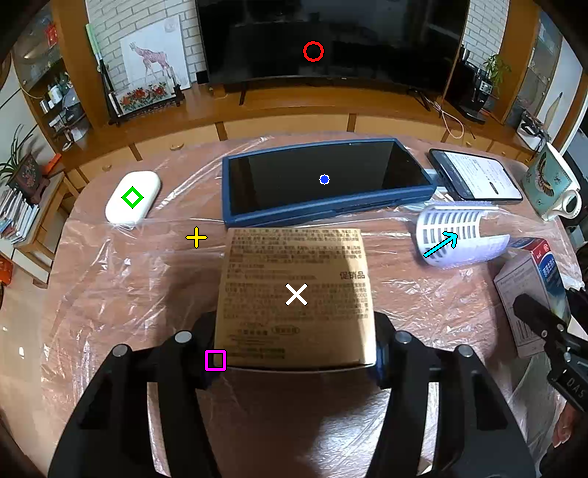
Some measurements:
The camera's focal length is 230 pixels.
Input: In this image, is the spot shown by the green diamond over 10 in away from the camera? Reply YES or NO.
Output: NO
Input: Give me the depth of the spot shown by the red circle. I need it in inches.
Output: 28.7 in
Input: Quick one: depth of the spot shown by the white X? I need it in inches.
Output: 3.2 in
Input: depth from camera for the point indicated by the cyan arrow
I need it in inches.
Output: 4.3 in
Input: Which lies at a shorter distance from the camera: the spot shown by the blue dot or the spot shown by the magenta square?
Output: the spot shown by the magenta square
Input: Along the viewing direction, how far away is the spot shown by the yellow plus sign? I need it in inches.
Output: 5.7 in
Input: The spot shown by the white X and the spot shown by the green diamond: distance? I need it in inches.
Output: 6.2 in
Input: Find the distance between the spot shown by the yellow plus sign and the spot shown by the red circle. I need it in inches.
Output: 40.3 in
